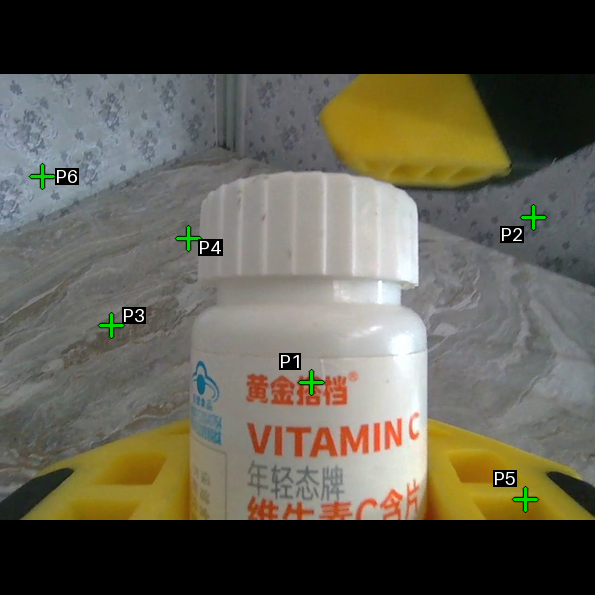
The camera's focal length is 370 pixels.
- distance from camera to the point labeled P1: 4.9 cm.
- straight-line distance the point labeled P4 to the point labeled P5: 47.8 cm.
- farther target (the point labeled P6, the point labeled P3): The point labeled P6.
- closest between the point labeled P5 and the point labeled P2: The point labeled P5.
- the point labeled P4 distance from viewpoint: 48.3 cm.
